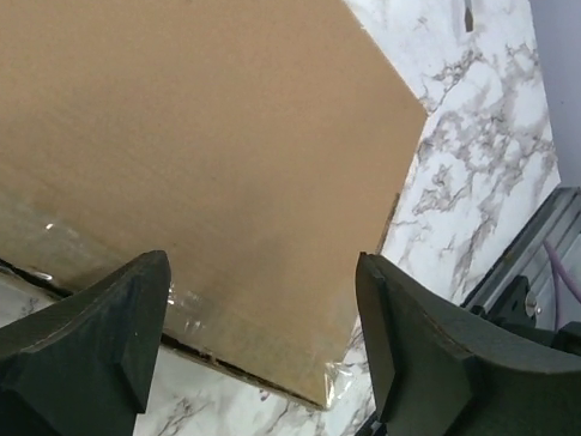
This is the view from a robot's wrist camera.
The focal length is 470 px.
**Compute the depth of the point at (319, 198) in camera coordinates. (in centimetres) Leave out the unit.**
22

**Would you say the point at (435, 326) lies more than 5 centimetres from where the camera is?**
yep

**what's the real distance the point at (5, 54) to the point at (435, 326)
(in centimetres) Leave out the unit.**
14

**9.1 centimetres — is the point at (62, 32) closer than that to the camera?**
nope

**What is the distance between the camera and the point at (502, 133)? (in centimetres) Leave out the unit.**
51

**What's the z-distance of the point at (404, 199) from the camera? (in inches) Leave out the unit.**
15

